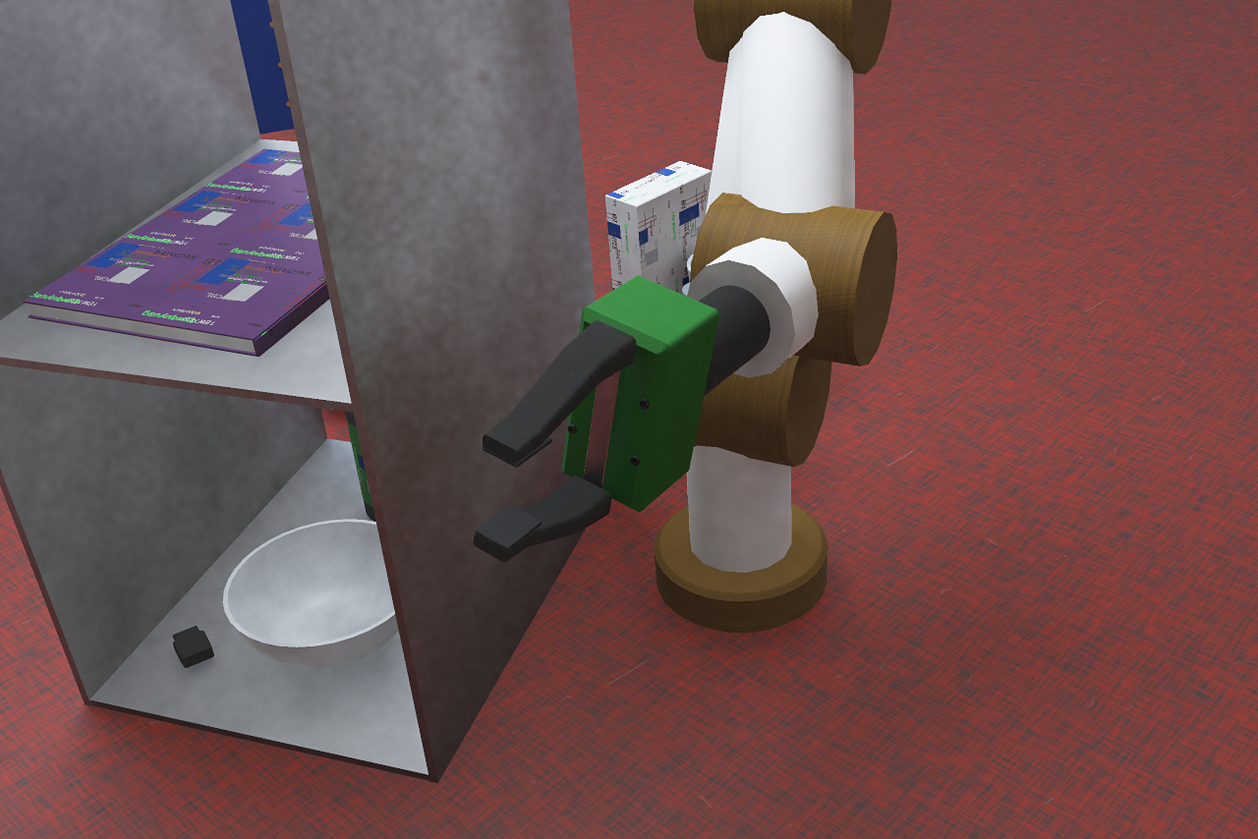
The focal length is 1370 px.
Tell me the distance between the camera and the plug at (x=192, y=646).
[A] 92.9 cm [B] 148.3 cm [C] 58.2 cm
[A]
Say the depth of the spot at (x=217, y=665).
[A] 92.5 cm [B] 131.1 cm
[A]
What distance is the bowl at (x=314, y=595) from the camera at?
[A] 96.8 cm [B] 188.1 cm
[A]
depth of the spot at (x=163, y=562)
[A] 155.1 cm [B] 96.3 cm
[B]
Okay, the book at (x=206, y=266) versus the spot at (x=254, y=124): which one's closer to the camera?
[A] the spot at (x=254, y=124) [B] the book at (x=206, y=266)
[B]
